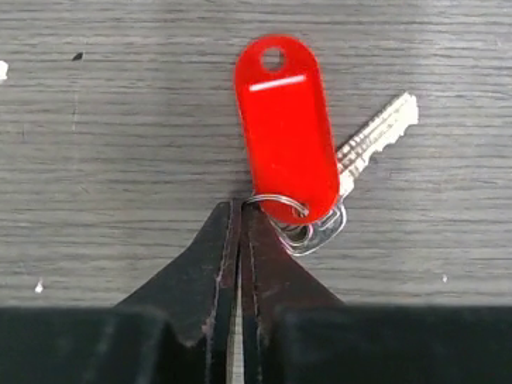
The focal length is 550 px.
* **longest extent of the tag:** 0.050 m.
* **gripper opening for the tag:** 0.022 m.
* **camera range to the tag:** 0.140 m.
